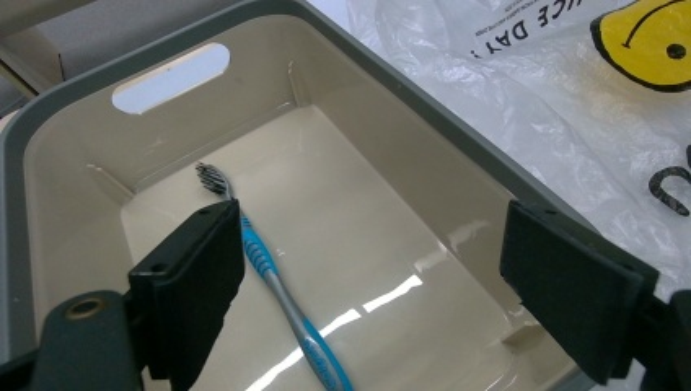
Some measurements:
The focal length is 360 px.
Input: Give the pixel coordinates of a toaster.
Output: This image doesn't seem to have a toaster in it.
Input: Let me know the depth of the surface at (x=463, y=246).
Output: That's 19.8 centimetres.
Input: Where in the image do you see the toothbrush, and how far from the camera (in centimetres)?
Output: (x=271, y=285), 20.6 centimetres
